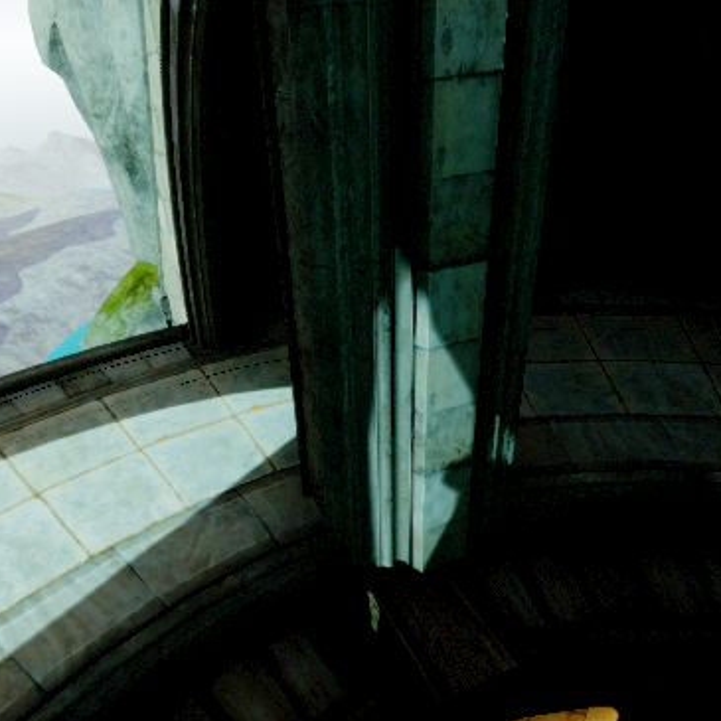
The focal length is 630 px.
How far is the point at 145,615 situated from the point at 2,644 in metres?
0.79

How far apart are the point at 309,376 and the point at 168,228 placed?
361 cm

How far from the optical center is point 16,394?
5867mm

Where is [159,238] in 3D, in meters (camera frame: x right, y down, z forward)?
(-2.30, -1.35, 7.11)

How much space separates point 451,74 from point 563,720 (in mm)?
10122

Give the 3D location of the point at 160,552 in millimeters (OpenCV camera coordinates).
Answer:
(-1310, 1259, 3950)

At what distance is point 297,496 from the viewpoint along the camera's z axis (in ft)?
14.5

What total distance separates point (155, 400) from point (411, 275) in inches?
138

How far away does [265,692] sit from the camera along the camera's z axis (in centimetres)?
363

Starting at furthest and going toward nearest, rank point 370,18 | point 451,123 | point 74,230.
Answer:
point 74,230 → point 451,123 → point 370,18

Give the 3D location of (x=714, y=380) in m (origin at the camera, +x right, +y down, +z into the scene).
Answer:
(3.03, 0.20, 5.70)

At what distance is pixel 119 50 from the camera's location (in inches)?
232

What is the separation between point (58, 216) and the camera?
60419mm

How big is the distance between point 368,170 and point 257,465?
105 inches

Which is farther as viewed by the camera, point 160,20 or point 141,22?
point 141,22

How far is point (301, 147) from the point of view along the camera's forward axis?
277 centimetres

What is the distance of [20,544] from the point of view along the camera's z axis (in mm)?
4037

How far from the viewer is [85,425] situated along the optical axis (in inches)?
210

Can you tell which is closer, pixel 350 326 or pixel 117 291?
pixel 350 326

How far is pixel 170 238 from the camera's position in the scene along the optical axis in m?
6.66

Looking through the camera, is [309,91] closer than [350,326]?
Yes

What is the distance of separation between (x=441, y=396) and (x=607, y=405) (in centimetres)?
263

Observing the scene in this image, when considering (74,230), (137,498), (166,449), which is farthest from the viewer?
(74,230)
